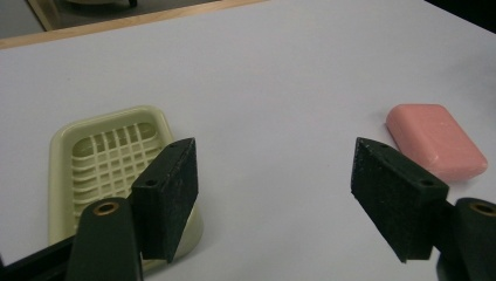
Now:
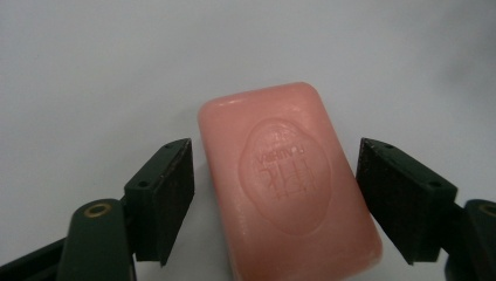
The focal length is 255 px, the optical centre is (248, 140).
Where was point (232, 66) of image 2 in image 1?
[389, 100]
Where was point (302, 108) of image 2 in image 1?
[440, 112]
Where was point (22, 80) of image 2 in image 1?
[293, 89]
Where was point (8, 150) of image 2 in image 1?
[295, 114]
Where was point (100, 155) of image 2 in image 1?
[336, 123]
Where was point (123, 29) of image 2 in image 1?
[333, 77]
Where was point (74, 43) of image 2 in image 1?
[312, 79]
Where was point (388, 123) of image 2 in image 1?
[475, 136]
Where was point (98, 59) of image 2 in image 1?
[325, 87]
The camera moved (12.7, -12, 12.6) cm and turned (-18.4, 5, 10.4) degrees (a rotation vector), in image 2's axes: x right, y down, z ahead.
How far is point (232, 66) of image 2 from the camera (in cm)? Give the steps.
Match in image 1: (389, 100)
Lens distortion: small
With the camera's turn undone = (389, 100) rotated by (18.4, -5, -10.4) degrees = (359, -14)
Parallax in x = 359 − 232 = 127 px
Pixels from centre = 359 − 248 = 111 px
Depth = (focal length × move right − pixels from centre × move ahead) ÷ parallax = (255 × 12.7 − 111 × 12.6) ÷ 127 = (3238.5 − 1398.6) ÷ 127 = 1839.9 ÷ 127 = 14.5 cm
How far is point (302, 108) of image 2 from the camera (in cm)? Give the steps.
Match in image 1: (440, 112)
Lens distortion: small
With the camera's turn undone = (440, 112) rotated by (18.4, -5, -10.4) degrees = (410, -8)
Parallax in y = -8 − 108 = -116 px
Pixels from centre = -8 − 140 = -148 px
Depth = (focal length × move down − pixels from centre × move ahead) ÷ parallax = (255 × (-12) − (-148) × 12.6) ÷ (-116) = (-3060 − (-1864.8)) ÷ (-116) = -1195.2 ÷ (-116) = 10.3 cm
